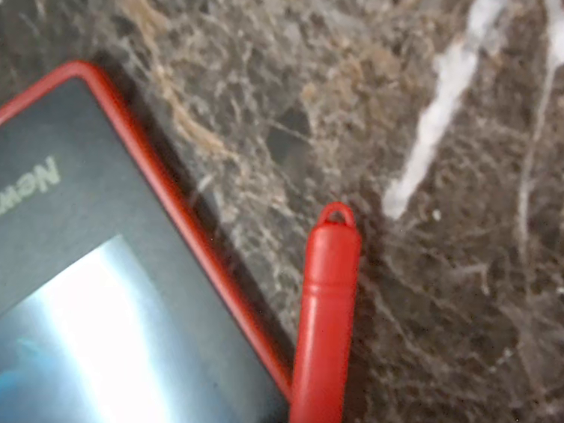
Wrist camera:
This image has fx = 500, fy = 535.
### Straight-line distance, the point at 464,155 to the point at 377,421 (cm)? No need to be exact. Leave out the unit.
5

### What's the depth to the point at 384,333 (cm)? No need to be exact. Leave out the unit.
10

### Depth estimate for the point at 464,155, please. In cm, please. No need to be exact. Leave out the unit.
9

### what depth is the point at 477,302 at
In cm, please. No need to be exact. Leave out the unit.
9

